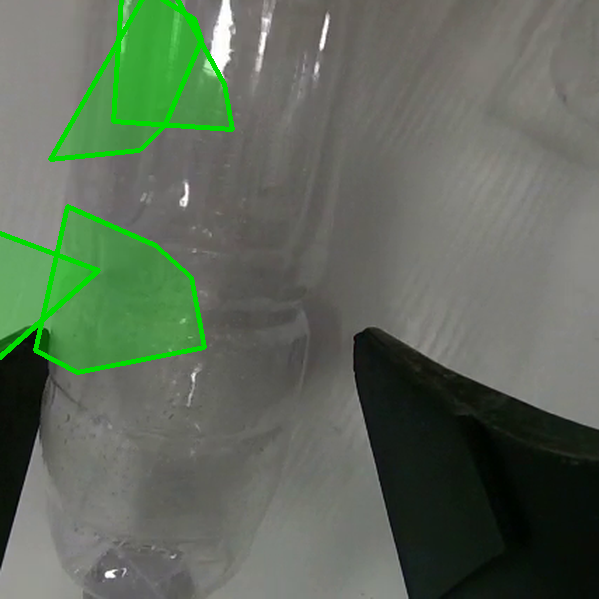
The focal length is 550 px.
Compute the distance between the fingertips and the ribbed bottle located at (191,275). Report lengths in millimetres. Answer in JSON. {"answer_mm": 16}
